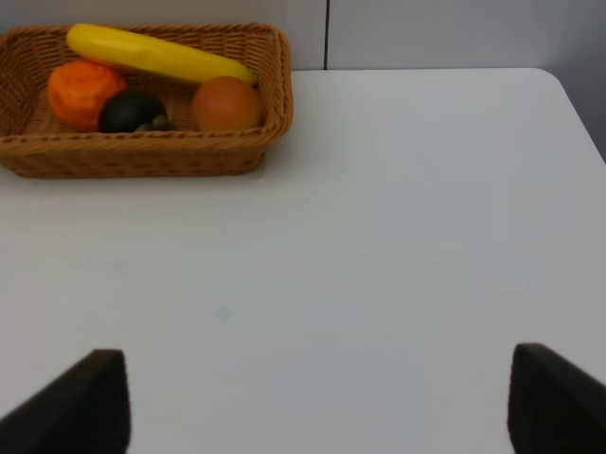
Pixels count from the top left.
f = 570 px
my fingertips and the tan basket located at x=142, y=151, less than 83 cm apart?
yes

